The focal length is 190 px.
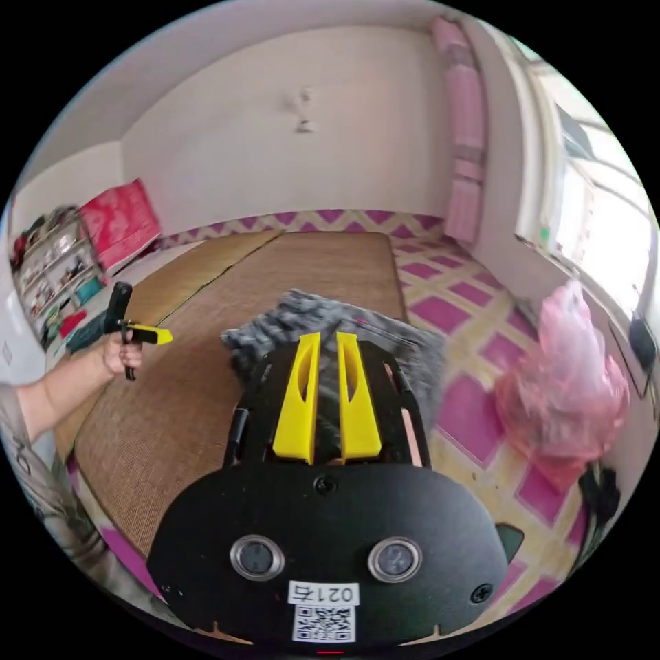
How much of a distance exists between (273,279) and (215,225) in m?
1.737

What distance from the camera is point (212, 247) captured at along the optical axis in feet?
5.352

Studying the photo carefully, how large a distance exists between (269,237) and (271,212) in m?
0.393

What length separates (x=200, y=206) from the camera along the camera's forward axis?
1.751 meters

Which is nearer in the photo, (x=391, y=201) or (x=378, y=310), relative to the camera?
(x=378, y=310)

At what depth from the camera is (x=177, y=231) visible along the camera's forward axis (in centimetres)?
198.3

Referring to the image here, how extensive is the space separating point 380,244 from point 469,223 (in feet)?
2.794

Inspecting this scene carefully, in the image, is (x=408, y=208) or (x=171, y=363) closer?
(x=171, y=363)

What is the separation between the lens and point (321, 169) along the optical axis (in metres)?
1.415

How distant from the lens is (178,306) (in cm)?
88.3

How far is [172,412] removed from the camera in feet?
1.493

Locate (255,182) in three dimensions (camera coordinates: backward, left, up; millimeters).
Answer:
(-1550, 785, 1610)

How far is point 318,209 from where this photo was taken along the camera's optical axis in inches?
65.98

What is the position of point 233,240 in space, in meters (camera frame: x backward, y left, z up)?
(-1.714, 1.003, 1.001)

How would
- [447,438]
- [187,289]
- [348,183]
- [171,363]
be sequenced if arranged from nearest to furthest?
[447,438], [171,363], [187,289], [348,183]

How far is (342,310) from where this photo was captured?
624 mm

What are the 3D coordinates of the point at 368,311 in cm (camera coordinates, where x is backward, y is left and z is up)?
(-62.5, -11.9, 8.9)

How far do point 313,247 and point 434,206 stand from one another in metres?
1.236

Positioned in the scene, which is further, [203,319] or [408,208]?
[408,208]

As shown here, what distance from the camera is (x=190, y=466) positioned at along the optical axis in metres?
0.351

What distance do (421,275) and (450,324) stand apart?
1.412 feet

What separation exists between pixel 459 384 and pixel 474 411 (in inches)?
3.79

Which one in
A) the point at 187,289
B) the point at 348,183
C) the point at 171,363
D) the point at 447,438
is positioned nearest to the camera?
the point at 447,438
